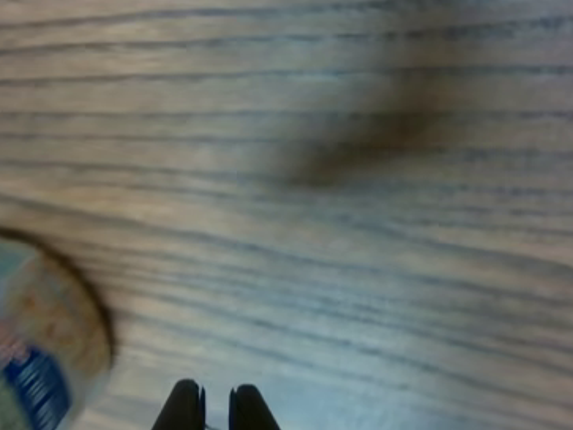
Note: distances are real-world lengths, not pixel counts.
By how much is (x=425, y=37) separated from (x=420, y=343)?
7.5 centimetres

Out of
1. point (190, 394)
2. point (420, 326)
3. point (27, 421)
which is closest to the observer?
point (190, 394)

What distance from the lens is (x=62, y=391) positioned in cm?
12.6

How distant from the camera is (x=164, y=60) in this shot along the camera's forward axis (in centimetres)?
12.1

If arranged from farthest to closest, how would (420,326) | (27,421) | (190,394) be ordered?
1. (420,326)
2. (27,421)
3. (190,394)

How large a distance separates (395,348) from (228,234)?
2.09 inches

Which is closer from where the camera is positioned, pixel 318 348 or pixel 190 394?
pixel 190 394

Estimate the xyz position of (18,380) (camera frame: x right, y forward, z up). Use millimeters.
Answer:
(-63, 112, -39)

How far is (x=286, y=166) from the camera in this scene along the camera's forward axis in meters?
0.12

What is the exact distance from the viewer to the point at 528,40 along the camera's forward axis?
0.11 meters

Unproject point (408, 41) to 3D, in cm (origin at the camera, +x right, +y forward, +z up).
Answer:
(2.5, 11.1, 3.6)

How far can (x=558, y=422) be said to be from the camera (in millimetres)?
136

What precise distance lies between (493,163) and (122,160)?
0.09 meters

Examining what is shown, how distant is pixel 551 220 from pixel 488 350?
36 mm

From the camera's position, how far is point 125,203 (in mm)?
136

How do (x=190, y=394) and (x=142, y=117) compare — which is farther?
(x=142, y=117)

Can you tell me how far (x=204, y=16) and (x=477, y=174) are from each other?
71 millimetres

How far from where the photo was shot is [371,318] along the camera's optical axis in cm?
13.5

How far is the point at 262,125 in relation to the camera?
0.12 meters

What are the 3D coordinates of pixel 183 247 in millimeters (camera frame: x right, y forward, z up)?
(-28, 138, -9)

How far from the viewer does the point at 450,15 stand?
0.353ft

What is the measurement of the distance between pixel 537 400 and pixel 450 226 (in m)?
0.05
